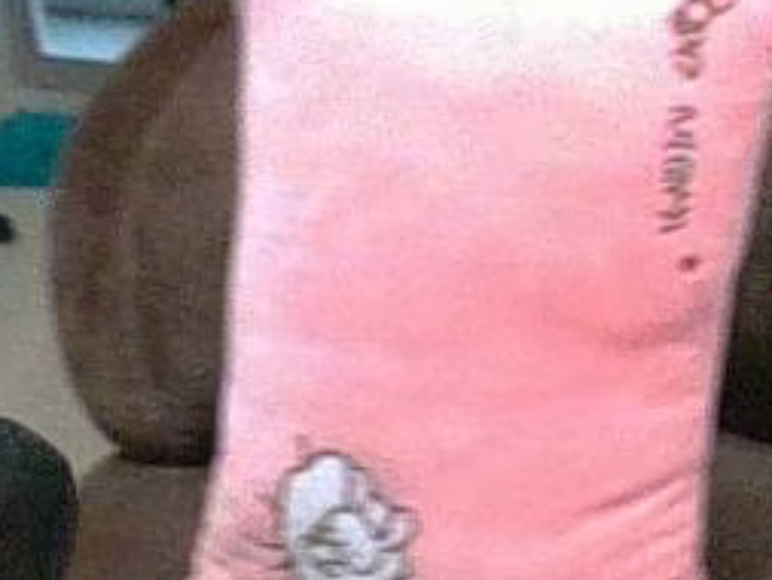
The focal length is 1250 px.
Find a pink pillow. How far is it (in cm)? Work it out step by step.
Location: (511, 93)
Endpoints: (240, 235), (733, 278)
Size in the image = √((733 - 240)² + (278 - 235)²) = 495 px
Actual size ≈ 23.9 cm
Distance from the camera = focal length · actual size / size in the image = 1250 · 23.9 / 495 = 60.4 cm
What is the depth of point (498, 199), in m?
0.57
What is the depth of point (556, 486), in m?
0.59
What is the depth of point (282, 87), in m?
0.60
